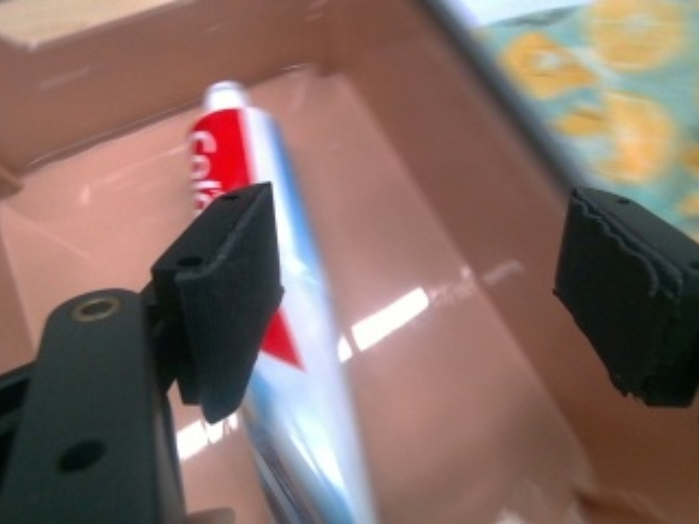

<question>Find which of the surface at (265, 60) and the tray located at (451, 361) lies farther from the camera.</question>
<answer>The surface at (265, 60).</answer>
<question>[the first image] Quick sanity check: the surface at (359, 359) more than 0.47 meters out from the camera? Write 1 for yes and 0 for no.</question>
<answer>0</answer>
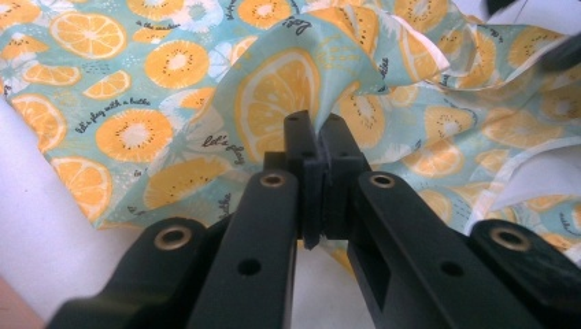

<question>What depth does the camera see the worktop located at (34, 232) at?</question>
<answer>0.167 meters.</answer>
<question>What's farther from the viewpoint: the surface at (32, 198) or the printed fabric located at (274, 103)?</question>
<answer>The surface at (32, 198).</answer>
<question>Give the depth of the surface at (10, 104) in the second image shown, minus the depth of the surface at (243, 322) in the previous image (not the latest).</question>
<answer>0.097 meters.</answer>
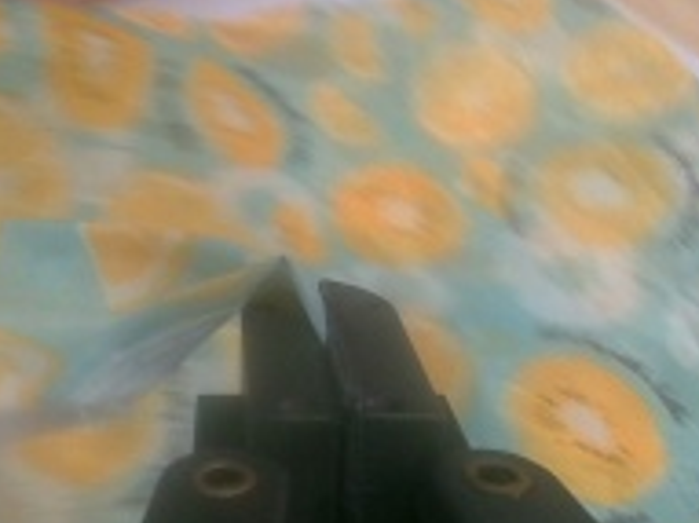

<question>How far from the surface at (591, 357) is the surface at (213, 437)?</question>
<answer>0.201 meters.</answer>
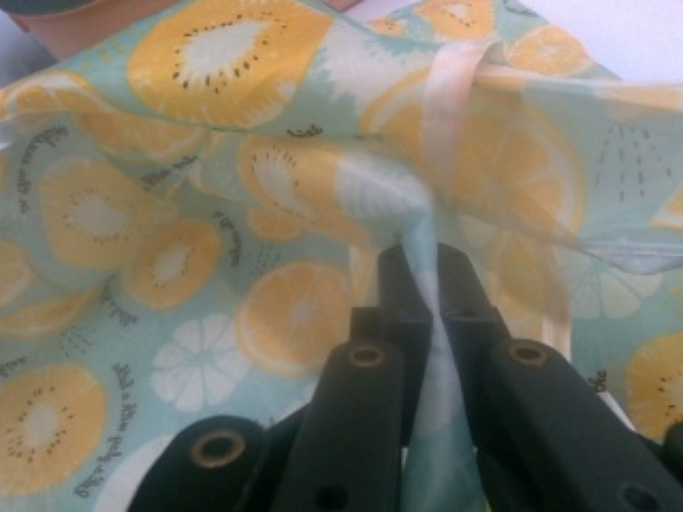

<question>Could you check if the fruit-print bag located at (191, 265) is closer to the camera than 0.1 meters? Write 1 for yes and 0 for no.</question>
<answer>0</answer>
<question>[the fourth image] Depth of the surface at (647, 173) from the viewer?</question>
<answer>0.103 meters.</answer>
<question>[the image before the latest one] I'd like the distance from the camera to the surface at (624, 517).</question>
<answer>0.233 meters.</answer>
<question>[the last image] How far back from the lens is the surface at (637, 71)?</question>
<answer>0.234 meters.</answer>
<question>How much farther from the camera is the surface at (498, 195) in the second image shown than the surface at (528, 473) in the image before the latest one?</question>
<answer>0.129 meters.</answer>
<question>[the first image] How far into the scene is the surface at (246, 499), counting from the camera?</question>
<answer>0.173 meters.</answer>
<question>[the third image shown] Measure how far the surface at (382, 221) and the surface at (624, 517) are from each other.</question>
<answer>0.120 meters.</answer>
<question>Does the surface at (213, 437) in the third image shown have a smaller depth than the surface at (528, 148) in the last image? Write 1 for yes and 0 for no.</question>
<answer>1</answer>
